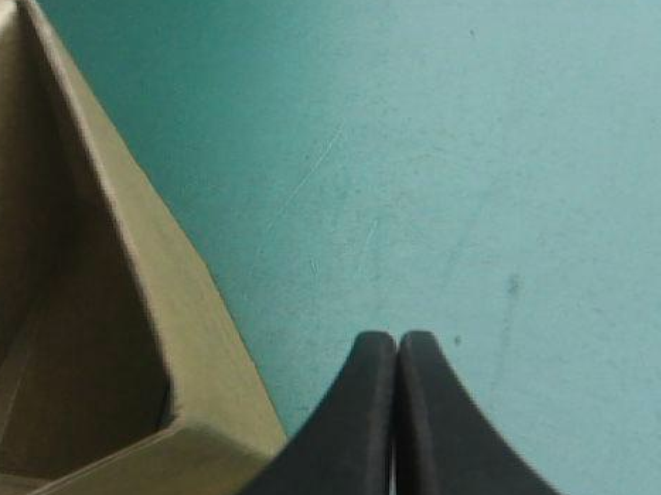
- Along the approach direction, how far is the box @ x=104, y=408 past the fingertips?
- 140mm.
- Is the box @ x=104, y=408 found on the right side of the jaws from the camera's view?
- No.
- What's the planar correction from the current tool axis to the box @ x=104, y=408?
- Left: 120mm / down: 113mm.
